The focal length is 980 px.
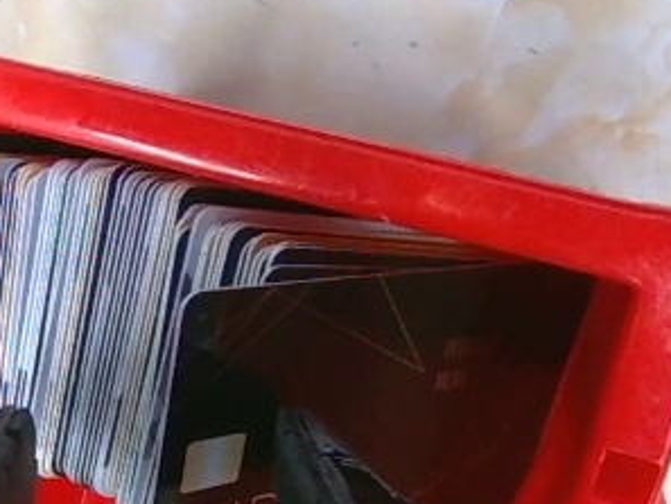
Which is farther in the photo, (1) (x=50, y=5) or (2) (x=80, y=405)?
(1) (x=50, y=5)

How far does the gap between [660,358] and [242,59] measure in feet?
0.39

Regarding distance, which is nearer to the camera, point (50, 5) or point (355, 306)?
point (355, 306)

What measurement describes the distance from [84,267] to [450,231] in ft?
0.18

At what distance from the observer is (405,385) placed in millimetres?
155

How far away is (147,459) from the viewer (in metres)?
0.14

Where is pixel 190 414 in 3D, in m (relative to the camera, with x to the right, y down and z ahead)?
(-0.020, 0.022, 0.131)

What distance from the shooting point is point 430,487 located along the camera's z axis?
0.16 meters

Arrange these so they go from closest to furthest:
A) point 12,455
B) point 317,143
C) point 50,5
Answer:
point 12,455
point 317,143
point 50,5

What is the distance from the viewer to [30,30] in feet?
0.74

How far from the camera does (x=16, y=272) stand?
0.15 meters

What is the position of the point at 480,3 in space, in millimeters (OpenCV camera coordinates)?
(27, -49, 206)

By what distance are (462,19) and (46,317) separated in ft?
0.35

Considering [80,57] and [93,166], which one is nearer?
[93,166]

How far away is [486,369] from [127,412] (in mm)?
59

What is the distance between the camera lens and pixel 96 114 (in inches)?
5.64

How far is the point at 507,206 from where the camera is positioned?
13.4cm

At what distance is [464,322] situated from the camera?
15.9 cm

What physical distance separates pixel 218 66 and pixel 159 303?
9.3 centimetres

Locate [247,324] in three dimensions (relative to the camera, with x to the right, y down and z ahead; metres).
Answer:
(-0.012, 0.010, 0.133)

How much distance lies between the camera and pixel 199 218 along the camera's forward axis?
0.14m

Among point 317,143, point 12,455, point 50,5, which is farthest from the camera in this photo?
point 50,5
